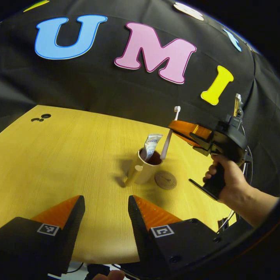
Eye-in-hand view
- Tell me which of the white toothpaste tube at <151, 143> and the round brown coaster at <166, 180> is more distant from the lens.
- the round brown coaster
- quick check: the yellow desktop at <62, 163> or the spot at <106, 81> closer to cam?
- the yellow desktop at <62, 163>
- which one closer to camera, the tan cup at <145, 172> or the spot at <82, 68>?
- the tan cup at <145, 172>
- How far is it from the yellow desktop at <62, 163> over to the white toothpaste tube at <151, 143> (cm)?
- 28.0 cm
